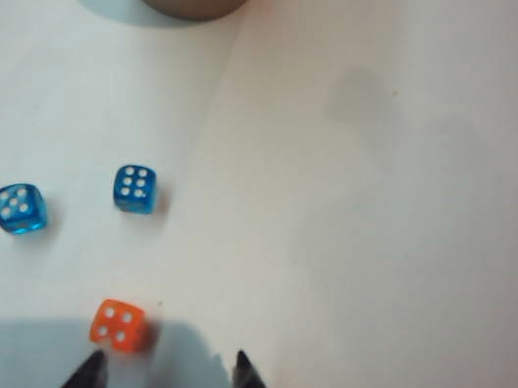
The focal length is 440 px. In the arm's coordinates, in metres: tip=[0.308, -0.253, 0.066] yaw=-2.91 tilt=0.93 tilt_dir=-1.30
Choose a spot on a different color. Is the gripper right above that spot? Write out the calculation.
Different color: at (119, 324)
Going straight down, the gripper lands at: (183, 374)
Error right in the image: about -0.016 m
Error up in the image: about 0.011 m
Image right, in the arm's axes = (cos(yaw), sin(yaw)) = (cos(-2.91), sin(-2.91)) = (-0.973, -0.230)
Image up, in the arm's axes = (-sin(yaw), cos(yaw)) = (0.230, -0.973)
Move = error right * image right + error up * image up = -0.016 * (-0.973, -0.230) + 0.011 * (0.230, -0.973) = (0.018, -0.007) m
Goal = tip + move = (0.308, -0.253) + (0.018, -0.007) = (0.326, -0.260) m
Distance to move = sqrt(0.018^2 + (-0.007)^2) = 0.019 m
Lined up (within 0.02 m)? 0.019 < 0.02, so yes
